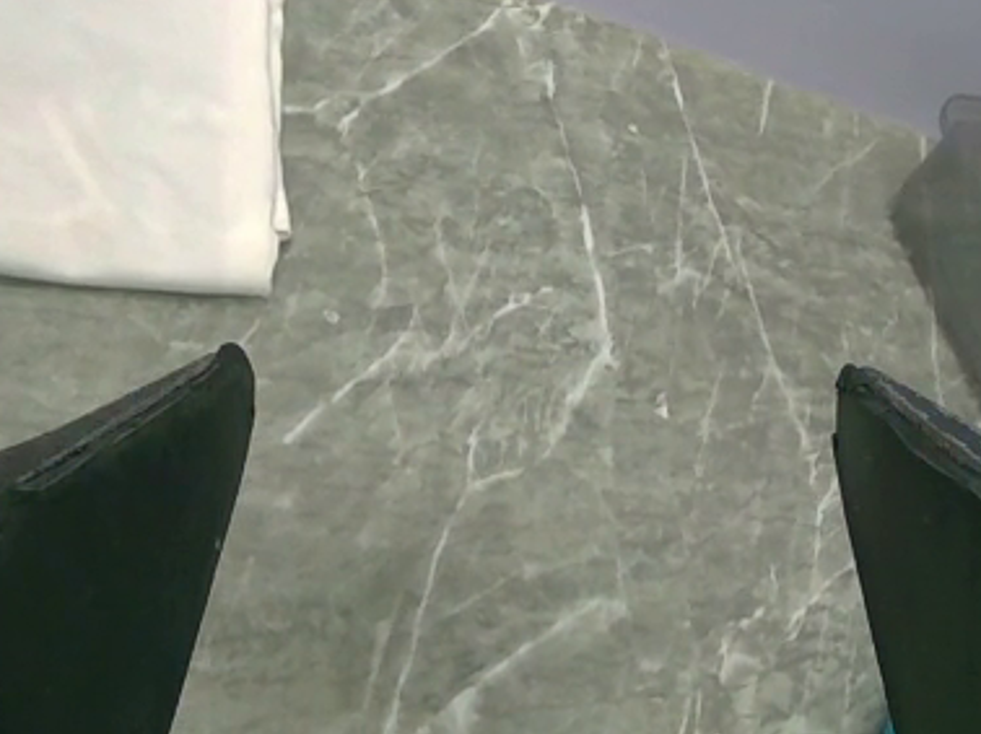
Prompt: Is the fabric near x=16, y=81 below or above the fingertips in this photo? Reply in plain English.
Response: In the photo, the fabric near x=16, y=81 is above the fingertips.

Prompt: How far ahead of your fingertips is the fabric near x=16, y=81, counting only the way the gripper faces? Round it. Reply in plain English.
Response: Still 25 cm.

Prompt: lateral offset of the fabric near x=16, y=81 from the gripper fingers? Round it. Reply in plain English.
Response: Around 24 cm left.

